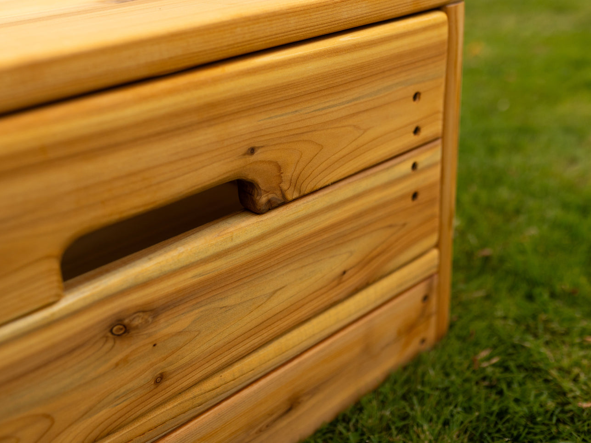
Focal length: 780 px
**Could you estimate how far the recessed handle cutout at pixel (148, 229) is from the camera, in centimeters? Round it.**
43

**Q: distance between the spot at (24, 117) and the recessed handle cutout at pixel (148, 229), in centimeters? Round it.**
15

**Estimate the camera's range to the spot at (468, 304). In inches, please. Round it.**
21

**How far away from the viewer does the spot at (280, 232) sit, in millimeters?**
366

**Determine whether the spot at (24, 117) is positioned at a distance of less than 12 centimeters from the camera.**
nope

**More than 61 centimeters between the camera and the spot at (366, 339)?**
nope

